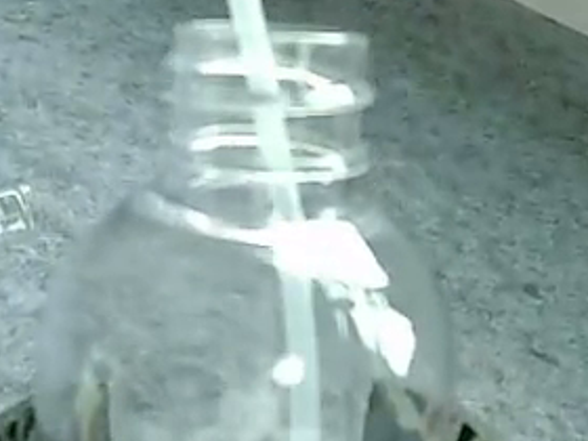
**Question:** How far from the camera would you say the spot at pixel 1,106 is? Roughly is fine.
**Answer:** Estimated at 326 mm.

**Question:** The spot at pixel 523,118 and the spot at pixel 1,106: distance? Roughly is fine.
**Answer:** Just about 219 mm.

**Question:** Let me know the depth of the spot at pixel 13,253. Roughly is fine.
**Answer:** 279 mm from the camera.

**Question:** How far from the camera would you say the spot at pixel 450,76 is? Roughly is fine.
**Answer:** Roughly 424 mm from the viewpoint.

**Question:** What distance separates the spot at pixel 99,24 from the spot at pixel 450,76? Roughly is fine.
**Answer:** About 155 mm.

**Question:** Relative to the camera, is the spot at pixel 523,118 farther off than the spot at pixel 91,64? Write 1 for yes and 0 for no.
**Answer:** 1

